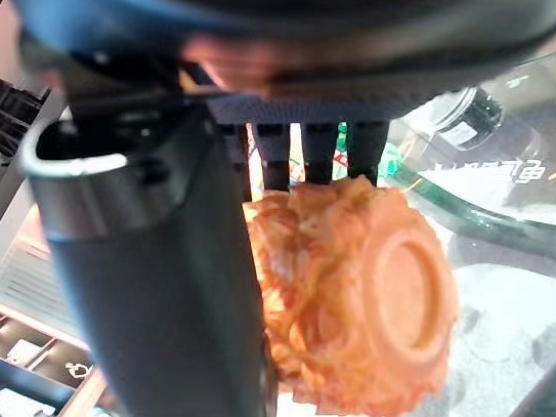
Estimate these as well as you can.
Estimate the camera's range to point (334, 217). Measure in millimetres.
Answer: 106 mm
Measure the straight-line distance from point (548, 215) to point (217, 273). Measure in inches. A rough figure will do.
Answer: 13 in
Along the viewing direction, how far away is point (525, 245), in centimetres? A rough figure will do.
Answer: 27 cm
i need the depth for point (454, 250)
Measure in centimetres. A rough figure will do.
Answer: 34 cm
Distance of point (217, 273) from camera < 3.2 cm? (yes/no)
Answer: no
